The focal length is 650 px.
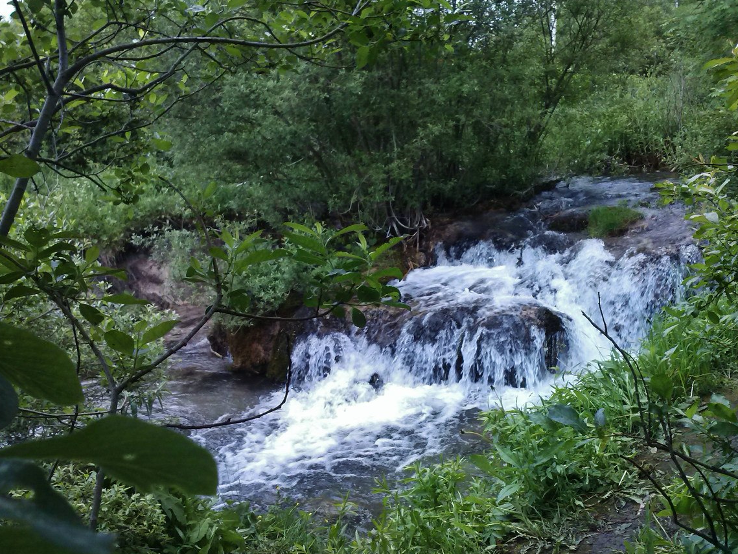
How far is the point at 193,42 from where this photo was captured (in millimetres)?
2028

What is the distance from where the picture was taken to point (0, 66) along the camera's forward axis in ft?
8.40

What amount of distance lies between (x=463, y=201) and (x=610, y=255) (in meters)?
2.80

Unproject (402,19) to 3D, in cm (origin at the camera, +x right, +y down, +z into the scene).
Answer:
(11, -87, 221)

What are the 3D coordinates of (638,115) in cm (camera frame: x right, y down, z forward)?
(530, -317, 1271)

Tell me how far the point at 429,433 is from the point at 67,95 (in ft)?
17.1

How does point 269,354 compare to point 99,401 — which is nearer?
point 99,401

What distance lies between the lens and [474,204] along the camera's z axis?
34.7 ft

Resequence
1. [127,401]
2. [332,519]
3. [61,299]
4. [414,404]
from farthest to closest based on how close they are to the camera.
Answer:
[414,404] > [332,519] > [127,401] > [61,299]

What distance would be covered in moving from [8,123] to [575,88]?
1045cm

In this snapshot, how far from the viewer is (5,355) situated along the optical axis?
0.41m

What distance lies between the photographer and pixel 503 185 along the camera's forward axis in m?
10.6

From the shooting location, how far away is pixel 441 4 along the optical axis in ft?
7.68

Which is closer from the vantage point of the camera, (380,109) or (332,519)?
(332,519)

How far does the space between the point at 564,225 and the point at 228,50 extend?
7889mm

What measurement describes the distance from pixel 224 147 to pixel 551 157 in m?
5.46

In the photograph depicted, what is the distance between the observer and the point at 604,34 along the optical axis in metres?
10.4

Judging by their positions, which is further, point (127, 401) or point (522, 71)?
point (522, 71)

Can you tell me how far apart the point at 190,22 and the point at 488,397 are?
17.4 ft

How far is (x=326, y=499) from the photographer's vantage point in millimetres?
5405

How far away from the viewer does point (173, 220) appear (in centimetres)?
1117

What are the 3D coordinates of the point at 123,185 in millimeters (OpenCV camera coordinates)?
(-965, -360, 2572)

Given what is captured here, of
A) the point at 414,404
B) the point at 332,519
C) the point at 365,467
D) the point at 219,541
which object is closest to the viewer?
the point at 219,541
